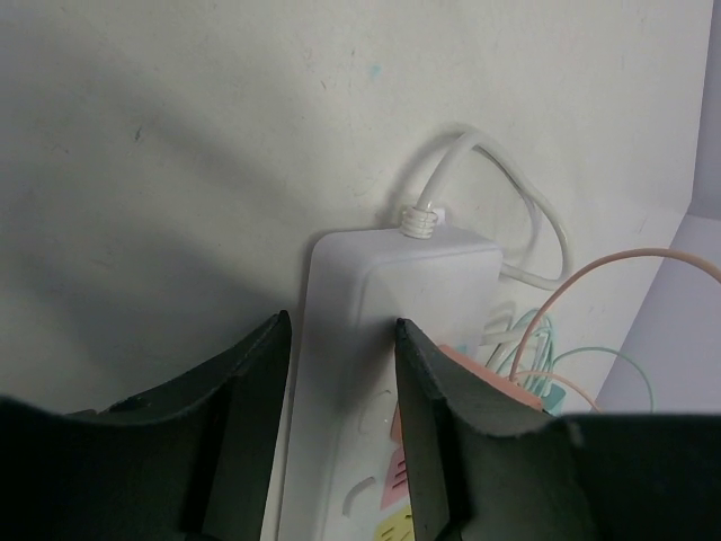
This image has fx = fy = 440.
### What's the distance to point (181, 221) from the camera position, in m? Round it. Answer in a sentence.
From where the picture was taken, point (181, 221) is about 0.12 m away.

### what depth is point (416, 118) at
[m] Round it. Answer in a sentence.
Point (416, 118) sits 0.17 m from the camera.

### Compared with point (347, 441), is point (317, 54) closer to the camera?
yes

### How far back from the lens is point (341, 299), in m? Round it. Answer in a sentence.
The camera sees point (341, 299) at a depth of 0.14 m.

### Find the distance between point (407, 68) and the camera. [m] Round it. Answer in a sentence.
The photo places point (407, 68) at a depth of 0.16 m.

